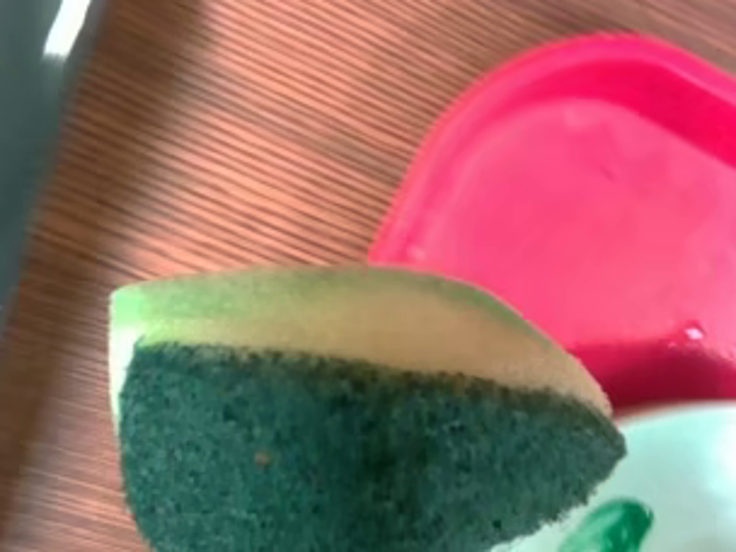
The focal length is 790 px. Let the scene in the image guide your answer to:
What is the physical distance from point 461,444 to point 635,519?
19.6 cm

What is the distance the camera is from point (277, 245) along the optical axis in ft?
0.67

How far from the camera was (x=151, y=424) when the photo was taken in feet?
0.22

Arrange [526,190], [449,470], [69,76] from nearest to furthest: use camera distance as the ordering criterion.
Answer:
[449,470] < [69,76] < [526,190]

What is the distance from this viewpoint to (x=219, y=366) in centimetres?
6.5

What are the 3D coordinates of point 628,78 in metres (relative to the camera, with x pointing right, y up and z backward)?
(0.062, 0.047, -0.195)

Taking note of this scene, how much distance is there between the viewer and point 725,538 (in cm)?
24.7

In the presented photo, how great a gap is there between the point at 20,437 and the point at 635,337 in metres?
0.17

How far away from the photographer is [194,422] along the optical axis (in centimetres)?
6.6

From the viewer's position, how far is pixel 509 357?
0.07m

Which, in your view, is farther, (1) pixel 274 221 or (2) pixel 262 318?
(1) pixel 274 221

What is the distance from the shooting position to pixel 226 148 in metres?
0.20

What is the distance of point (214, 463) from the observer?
0.217ft

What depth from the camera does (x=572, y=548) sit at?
0.785ft

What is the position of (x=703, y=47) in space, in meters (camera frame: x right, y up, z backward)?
(0.085, 0.058, -0.208)

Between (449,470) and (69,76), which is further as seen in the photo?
(69,76)

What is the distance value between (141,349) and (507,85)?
13.7 cm

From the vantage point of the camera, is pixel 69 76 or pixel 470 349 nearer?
pixel 470 349

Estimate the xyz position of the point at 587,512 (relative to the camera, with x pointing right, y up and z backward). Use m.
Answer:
(0.066, -0.072, -0.236)

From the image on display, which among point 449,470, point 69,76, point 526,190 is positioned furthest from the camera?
point 526,190

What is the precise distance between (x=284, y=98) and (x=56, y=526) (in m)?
0.14

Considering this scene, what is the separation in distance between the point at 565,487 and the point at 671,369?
17.2 cm

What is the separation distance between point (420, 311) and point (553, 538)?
185 millimetres
